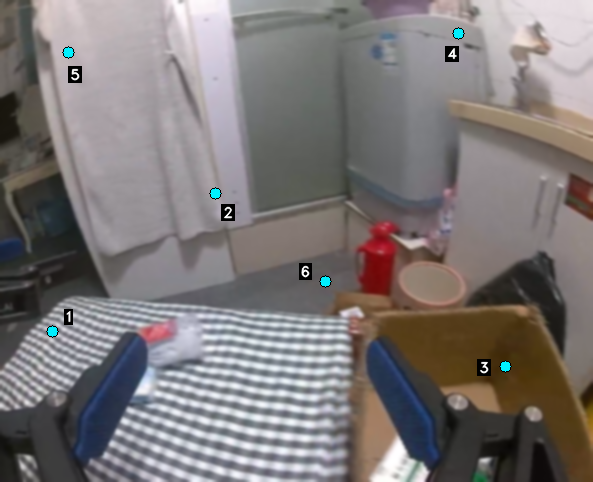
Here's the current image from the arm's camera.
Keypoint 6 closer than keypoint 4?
No.
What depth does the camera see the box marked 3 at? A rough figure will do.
32 cm.
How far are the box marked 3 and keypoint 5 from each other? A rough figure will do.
141 cm.
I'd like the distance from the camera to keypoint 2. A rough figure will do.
118 cm.
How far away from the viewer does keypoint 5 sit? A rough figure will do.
69 cm.
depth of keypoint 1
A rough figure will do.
41 cm.
